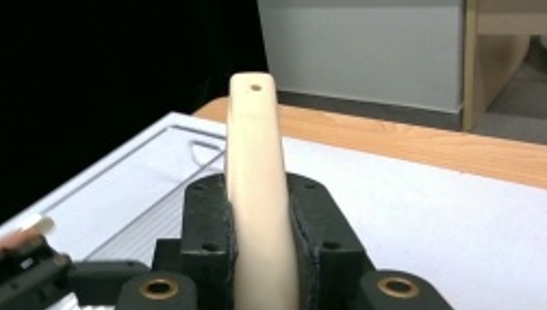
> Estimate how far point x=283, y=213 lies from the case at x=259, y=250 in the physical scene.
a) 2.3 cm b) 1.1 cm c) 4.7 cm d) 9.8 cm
b) 1.1 cm
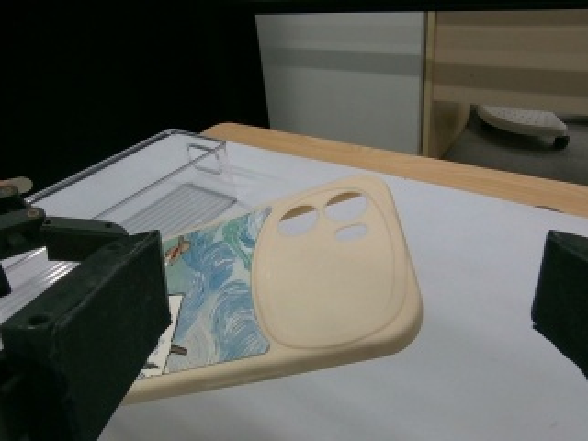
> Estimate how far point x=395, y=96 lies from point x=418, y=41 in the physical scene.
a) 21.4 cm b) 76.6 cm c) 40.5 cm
a) 21.4 cm
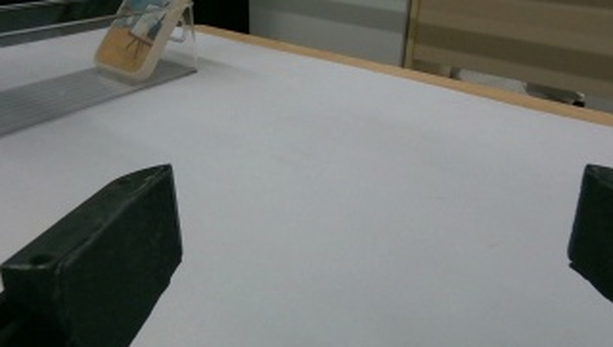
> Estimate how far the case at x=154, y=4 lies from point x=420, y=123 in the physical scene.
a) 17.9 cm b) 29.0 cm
b) 29.0 cm
